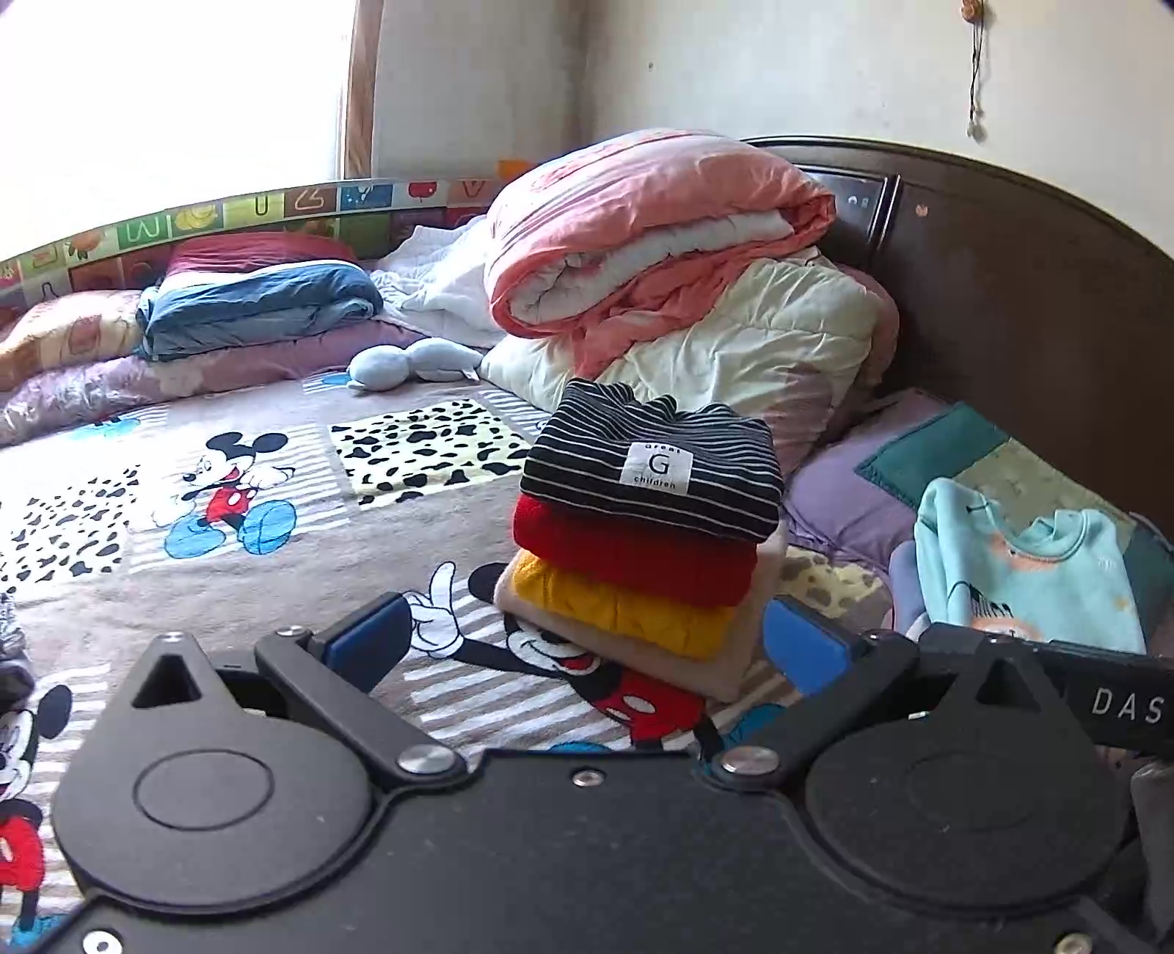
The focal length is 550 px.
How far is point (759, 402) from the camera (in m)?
0.700
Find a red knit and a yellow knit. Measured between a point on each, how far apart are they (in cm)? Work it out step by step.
Red knit: at (631, 558), depth ≈ 40.0 cm
Yellow knit: at (624, 610), depth ≈ 42.1 cm
Offset in the image plane ≈ 4.5 cm
Depth offset = 42.1 - 40.0 = 2.1 cm
Total distance = √(offset in the image plane² + depth offset²) = √(4.5² + 2.1²) = 5.0 cm
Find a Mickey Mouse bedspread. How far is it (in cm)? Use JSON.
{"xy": [242, 558], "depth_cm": 52.0}
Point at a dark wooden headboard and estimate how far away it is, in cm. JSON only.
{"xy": [1027, 279], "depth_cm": 62.1}
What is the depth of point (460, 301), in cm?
114.7
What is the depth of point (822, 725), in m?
0.067
